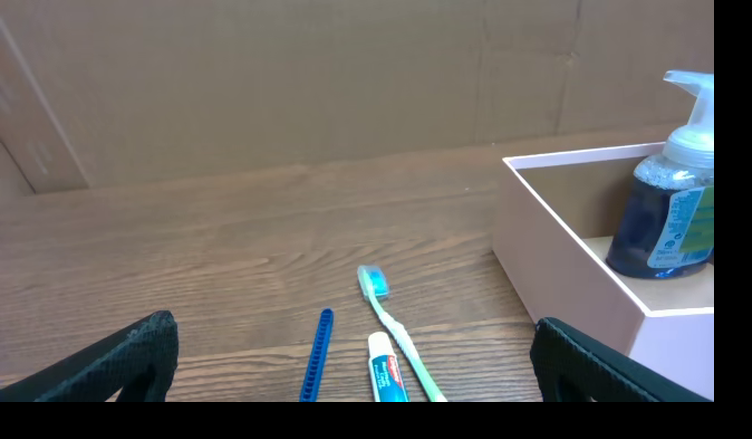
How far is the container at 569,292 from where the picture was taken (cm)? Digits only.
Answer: 23.4
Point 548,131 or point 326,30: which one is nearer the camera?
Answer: point 326,30
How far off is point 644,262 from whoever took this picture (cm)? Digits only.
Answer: 31.2
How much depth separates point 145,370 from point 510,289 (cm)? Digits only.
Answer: 24.6
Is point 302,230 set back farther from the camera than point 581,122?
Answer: no
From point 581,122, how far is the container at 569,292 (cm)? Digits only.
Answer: 49.4
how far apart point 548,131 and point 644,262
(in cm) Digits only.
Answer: 36.1
